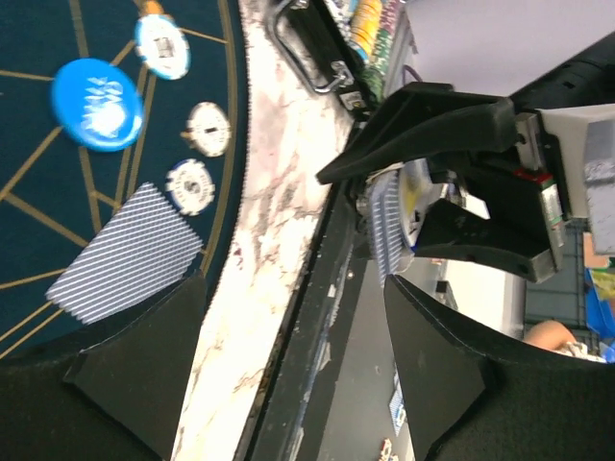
Euclidean distance to the blue disc located at (97, 105) from fingertips: 15.6 centimeters
